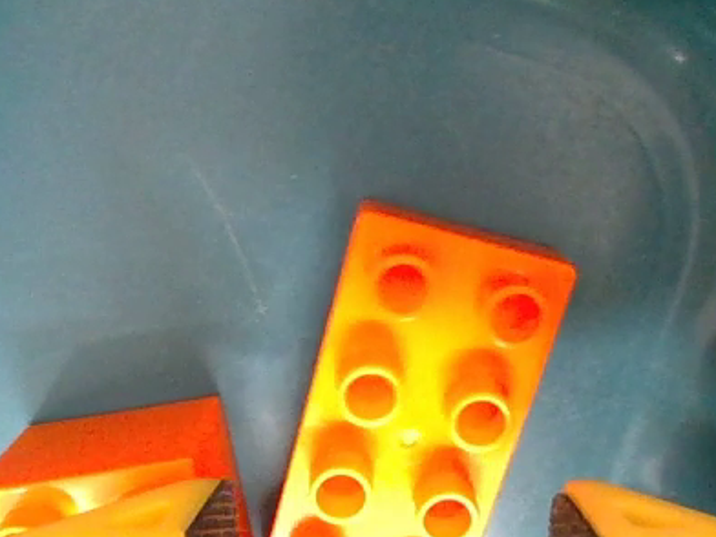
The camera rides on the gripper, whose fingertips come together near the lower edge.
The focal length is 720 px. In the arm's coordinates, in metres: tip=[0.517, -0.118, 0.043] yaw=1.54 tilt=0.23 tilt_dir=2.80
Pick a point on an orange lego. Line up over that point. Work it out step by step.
Orange lego: at (439, 336)
Where the gripper would land: (387, 457)
Error right in the image ≈ 0.008 m
Error up in the image ≈ 0.019 m
Image right, in the arm's axes = (cos(yaw), sin(yaw)) = (cos(1.54), sin(1.54)) = (0.031, 1.000)
Image up, in the arm's axes = (-sin(yaw), cos(yaw)) = (-1.000, 0.031)
Move = error right × image right + error up × image up = 0.008 × (0.031, 1.000) + 0.019 × (-1.000, 0.031) = (-0.019, 0.009) m
Target = tip + move = (0.517, -0.118) + (-0.019, 0.009) = (0.498, -0.109) m
Length of the move = √((-0.019)² + 0.009²) = 0.021 m
Lined up to begin with (within 0.02 m)? 0.021 ≥ 0.02, so no
